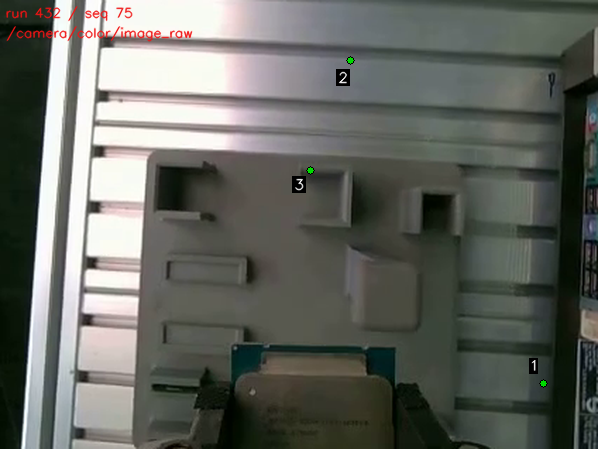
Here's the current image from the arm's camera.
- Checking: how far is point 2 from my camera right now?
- 39.2 centimetres
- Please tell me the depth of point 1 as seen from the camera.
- 39.5 centimetres
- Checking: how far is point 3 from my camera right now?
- 35.0 centimetres
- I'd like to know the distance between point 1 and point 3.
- 21.9 centimetres
